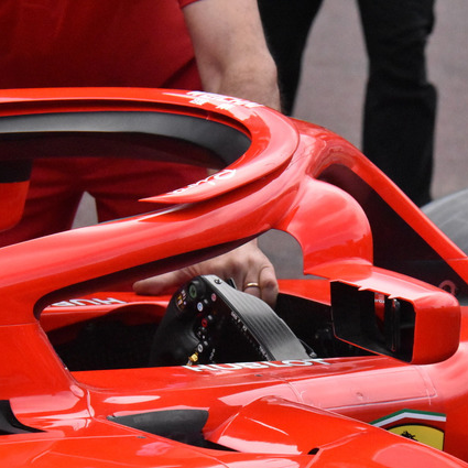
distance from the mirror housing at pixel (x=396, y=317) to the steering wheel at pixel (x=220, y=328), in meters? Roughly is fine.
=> 0.36 meters.
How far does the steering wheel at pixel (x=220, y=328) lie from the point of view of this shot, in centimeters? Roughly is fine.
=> 233 centimeters.
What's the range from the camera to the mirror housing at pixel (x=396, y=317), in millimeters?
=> 2044 millimeters.
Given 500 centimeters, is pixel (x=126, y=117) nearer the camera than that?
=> Yes.
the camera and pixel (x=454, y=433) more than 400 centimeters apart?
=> No.
